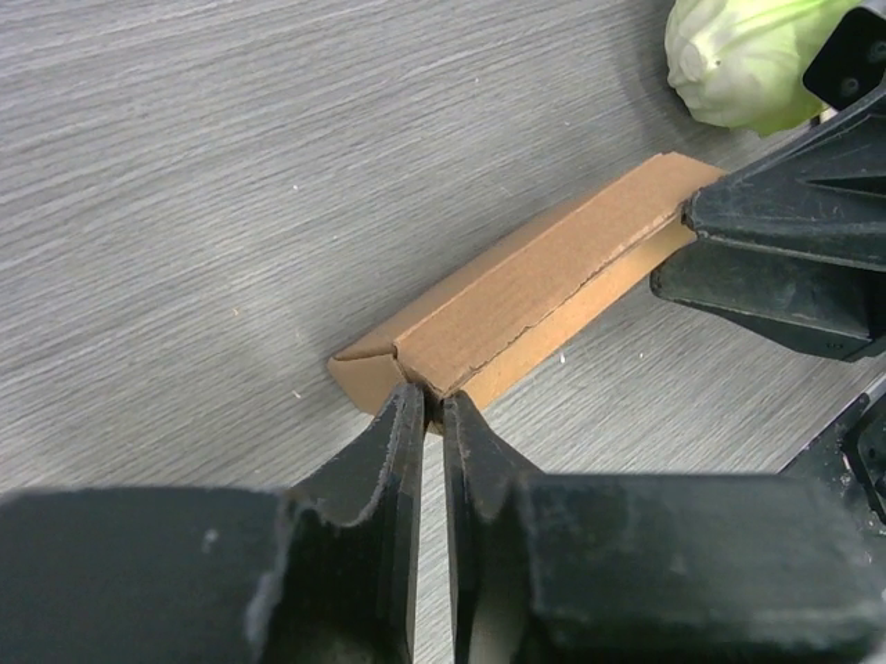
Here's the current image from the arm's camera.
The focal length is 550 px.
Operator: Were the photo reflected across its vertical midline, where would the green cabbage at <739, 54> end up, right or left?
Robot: left
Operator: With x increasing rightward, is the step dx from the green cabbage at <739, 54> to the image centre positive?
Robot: no
